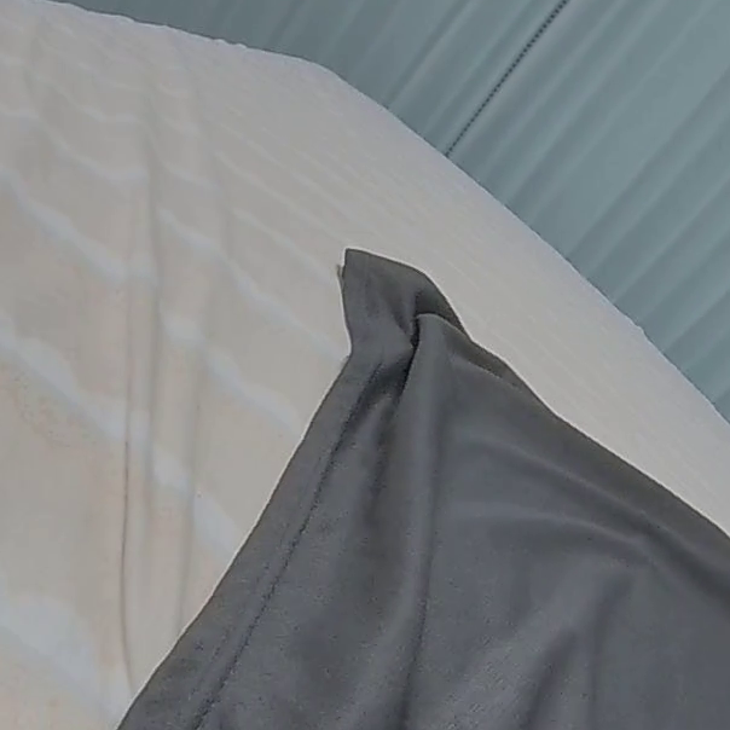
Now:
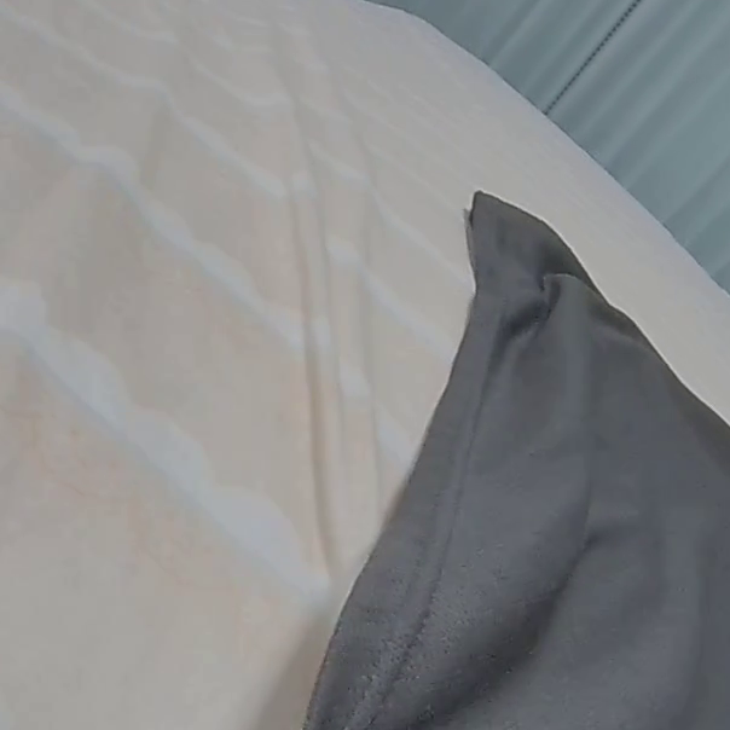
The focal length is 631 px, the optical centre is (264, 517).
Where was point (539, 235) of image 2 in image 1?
[416, 286]
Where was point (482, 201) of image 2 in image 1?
[355, 258]
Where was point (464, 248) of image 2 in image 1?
[336, 310]
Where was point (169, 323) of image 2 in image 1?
out of view
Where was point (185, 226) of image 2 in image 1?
[8, 323]
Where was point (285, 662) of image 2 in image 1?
out of view
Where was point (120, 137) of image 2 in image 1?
out of view
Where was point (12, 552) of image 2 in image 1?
out of view
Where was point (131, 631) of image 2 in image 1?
out of view
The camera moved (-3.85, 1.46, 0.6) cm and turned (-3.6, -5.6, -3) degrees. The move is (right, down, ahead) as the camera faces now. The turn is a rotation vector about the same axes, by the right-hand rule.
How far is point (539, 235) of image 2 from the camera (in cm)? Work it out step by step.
Same point in image 1: (416, 286)
Lens distortion: too large to triangulate
Depth by eye ≈ 36.1 cm
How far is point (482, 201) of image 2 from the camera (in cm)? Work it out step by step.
Same point in image 1: (355, 258)
Lens distortion: too large to triangulate
Depth by eye ≈ 37.3 cm
